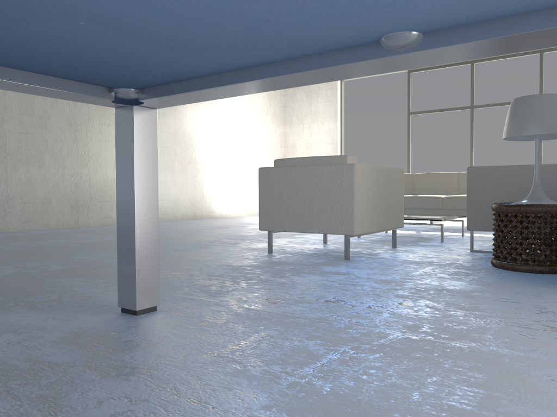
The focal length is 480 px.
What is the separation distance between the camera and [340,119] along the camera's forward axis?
8.87m

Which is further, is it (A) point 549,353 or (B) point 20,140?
(B) point 20,140

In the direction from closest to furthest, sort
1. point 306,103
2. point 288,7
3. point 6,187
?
point 288,7, point 6,187, point 306,103

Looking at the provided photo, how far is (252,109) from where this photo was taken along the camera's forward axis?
8.68 meters

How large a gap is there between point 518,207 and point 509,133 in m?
0.41

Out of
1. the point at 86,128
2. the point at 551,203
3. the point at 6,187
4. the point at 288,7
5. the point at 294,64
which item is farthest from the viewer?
the point at 86,128

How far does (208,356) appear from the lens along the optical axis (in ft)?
4.07

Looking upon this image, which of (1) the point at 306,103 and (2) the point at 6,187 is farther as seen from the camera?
(1) the point at 306,103

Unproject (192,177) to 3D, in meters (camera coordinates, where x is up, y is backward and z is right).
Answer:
(0.48, -7.51, -1.33)

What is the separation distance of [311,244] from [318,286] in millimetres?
1726

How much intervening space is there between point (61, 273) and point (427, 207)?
4.10 meters

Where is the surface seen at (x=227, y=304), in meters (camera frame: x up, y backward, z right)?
(-0.36, -1.82, -0.19)

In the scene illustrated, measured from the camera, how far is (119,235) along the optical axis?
5.51ft

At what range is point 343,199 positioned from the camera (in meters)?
2.96

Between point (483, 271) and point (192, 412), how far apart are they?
6.69 feet

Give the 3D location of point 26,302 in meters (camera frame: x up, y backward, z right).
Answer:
(-0.36, -1.86, -0.97)

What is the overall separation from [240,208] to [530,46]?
299 inches

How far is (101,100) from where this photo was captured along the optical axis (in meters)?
1.54

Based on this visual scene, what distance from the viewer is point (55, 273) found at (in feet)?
8.31

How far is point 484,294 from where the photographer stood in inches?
77.4

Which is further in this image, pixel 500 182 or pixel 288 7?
pixel 500 182

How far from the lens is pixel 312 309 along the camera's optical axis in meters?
1.73

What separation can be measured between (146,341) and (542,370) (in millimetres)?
1024
